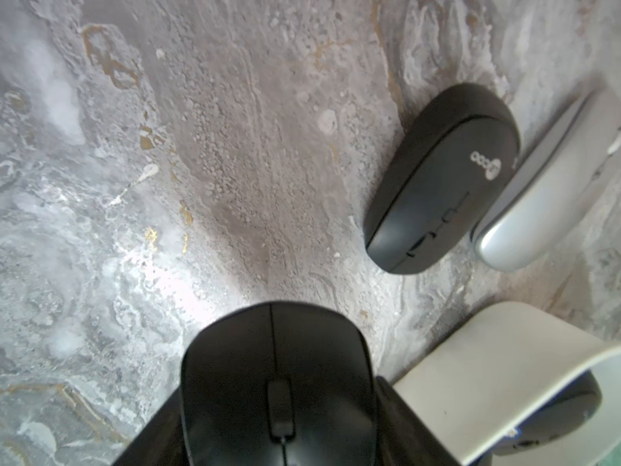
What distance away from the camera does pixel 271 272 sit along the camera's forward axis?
149 millimetres

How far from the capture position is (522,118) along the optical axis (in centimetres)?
17.0

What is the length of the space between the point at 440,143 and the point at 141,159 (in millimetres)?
133

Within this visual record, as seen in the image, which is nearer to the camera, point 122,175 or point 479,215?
point 122,175

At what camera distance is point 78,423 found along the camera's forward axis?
140 mm

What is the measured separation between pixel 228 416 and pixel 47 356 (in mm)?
132

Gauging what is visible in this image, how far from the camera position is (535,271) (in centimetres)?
22.9

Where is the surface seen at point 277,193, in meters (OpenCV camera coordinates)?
(-0.018, -0.019, 0.134)

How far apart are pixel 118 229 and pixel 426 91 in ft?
0.543

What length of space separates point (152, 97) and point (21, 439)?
197 mm

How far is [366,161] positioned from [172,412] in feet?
0.431

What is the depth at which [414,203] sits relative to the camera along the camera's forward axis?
0.135 m

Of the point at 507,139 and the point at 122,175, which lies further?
the point at 507,139

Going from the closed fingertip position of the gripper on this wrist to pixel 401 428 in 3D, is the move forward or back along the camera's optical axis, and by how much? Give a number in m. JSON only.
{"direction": "back", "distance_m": 0.025}

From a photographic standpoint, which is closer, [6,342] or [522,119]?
[6,342]

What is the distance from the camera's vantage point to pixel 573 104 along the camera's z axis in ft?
0.563

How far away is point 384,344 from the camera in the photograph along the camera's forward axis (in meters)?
0.203

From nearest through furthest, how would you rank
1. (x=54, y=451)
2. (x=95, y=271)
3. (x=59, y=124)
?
(x=59, y=124)
(x=95, y=271)
(x=54, y=451)

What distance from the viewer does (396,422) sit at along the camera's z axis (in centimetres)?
7.1

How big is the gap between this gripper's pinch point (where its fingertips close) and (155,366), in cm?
9.9

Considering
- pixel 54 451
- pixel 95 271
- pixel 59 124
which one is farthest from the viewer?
pixel 54 451

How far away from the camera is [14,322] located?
4.35 inches

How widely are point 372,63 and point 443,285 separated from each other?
5.83 inches

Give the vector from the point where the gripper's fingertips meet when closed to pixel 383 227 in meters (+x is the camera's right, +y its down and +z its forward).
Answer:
(0.047, -0.055, 0.046)

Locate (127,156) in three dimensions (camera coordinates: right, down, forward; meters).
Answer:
(-0.079, -0.031, 0.105)

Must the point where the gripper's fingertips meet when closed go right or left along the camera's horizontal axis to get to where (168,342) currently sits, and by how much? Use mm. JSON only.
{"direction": "left", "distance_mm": 72}

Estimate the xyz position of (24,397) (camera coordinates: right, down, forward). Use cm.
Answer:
(-15.6, 8.4, 12.4)
